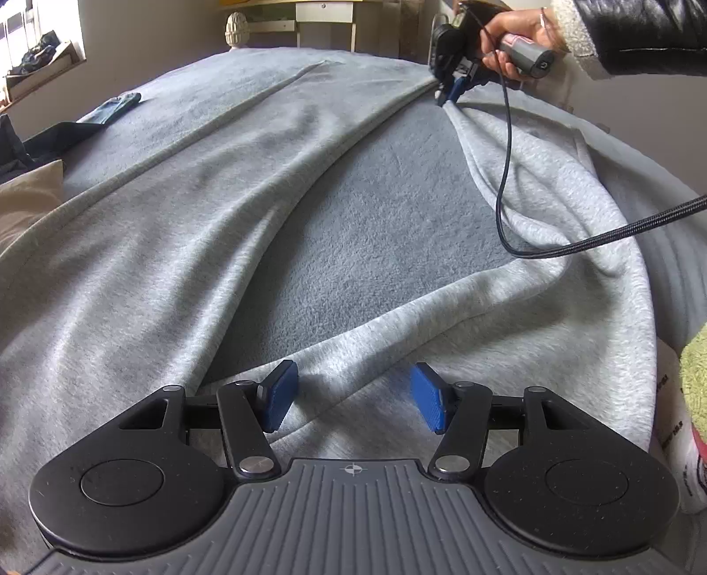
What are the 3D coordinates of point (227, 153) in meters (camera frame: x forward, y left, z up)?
(0.306, 0.134, 0.142)

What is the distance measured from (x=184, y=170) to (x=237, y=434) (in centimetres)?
29.2

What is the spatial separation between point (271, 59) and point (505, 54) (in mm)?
597

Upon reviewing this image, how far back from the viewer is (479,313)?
0.640 feet

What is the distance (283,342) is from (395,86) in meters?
0.486

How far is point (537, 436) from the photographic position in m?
0.068

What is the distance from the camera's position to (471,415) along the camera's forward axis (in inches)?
3.31

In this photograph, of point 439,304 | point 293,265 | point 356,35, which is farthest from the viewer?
point 356,35

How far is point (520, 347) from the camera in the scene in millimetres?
185

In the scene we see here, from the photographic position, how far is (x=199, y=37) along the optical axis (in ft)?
3.819

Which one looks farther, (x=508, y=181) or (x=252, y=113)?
(x=252, y=113)

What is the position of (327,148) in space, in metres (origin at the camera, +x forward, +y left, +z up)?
(0.304, 0.029, 0.139)

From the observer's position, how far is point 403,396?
162 millimetres

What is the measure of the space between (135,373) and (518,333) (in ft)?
0.745

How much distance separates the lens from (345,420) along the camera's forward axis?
153 millimetres

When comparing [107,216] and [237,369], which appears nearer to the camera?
[237,369]

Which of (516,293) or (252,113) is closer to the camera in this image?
(516,293)

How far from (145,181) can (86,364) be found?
198mm

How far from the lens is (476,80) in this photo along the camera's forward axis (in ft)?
1.257

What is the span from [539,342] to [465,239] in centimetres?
10.1

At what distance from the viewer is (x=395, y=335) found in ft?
0.561

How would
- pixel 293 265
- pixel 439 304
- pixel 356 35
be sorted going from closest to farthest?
1. pixel 439 304
2. pixel 293 265
3. pixel 356 35

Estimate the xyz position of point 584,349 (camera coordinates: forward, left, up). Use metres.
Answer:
(0.185, -0.154, -0.040)
